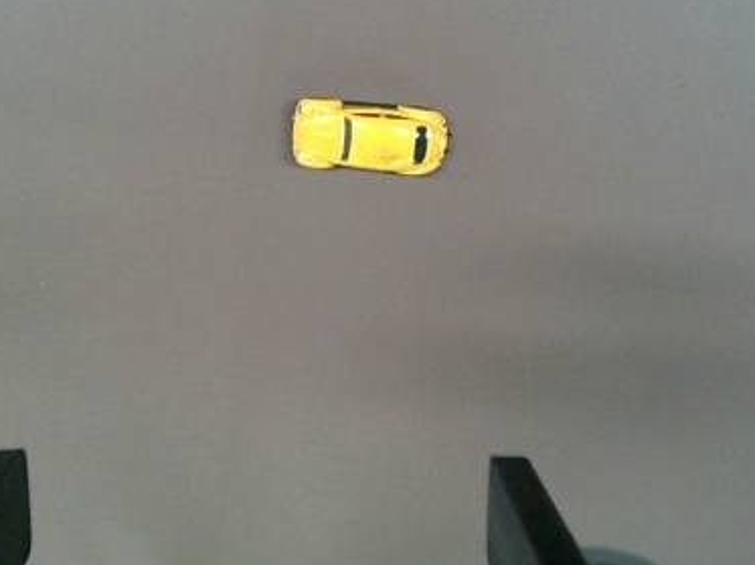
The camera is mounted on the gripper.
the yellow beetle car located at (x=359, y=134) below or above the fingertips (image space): above
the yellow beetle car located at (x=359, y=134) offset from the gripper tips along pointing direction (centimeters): 36
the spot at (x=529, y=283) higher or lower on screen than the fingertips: higher
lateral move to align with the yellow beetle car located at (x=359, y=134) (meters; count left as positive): -0.04
